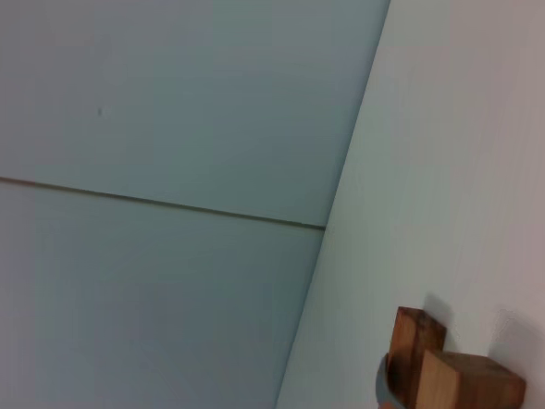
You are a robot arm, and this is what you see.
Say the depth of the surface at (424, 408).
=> 23.0 cm
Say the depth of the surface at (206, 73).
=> 46.4 cm
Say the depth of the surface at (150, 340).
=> 55.2 cm
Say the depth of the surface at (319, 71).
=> 47.7 cm
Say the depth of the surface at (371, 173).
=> 43.0 cm
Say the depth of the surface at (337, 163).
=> 50.9 cm
